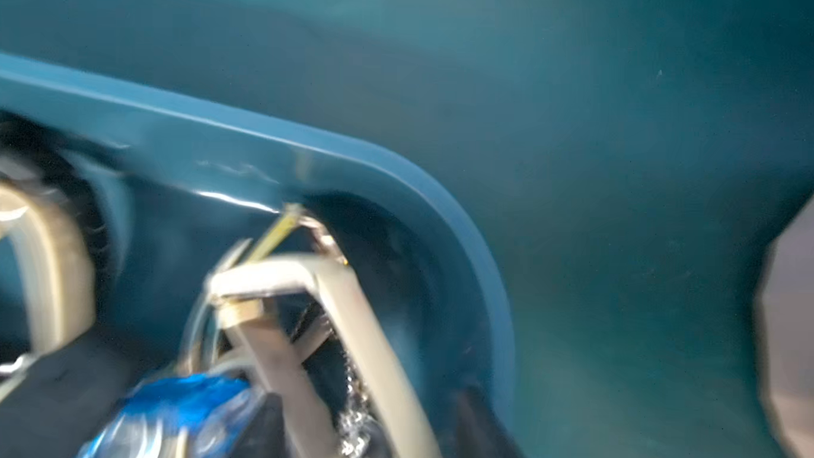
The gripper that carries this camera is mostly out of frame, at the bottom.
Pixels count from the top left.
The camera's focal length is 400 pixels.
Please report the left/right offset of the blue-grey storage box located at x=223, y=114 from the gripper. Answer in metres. left: 0.036 m
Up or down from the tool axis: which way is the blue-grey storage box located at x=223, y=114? up
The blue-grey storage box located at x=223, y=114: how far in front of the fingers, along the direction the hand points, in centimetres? 3.7 cm
